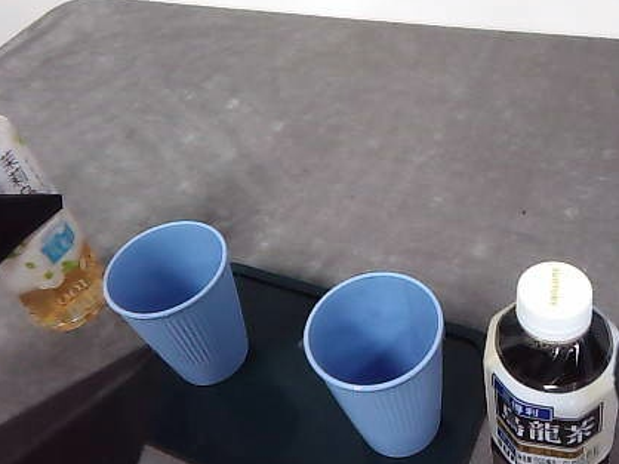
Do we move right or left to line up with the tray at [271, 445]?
Left.

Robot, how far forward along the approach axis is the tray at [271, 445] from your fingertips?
0.267 m.

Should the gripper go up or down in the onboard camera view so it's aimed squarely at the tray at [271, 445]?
Down.

